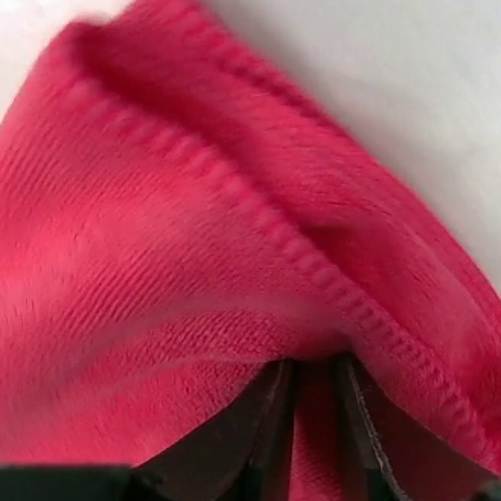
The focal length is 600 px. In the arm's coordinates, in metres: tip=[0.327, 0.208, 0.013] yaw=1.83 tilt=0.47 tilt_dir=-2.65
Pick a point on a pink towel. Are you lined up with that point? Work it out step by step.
Pink towel: pixel (169, 226)
Spot straight below the gripper: (312, 367)
Gap right in the image ≈ -0.027 m
Gap up in the image ≈ 0.041 m
Image right, in the arm's axes = (cos(yaw), sin(yaw)) = (cos(1.83), sin(1.83)) = (-0.256, 0.967)
Image up, in the arm's axes = (-sin(yaw), cos(yaw)) = (-0.967, -0.256)
Move = gap right × image right + gap up × image up = -0.027 × (-0.256, 0.967) + 0.041 × (-0.967, -0.256) = (-0.033, -0.037) m
Goal = tip + move = (0.327, 0.208) + (-0.033, -0.037) = (0.294, 0.171) m
Length of the move = √((-0.033)² + (-0.037)²) = 0.050 m
Lined up (within 0.02 m)? 0.050 ≥ 0.02, so no
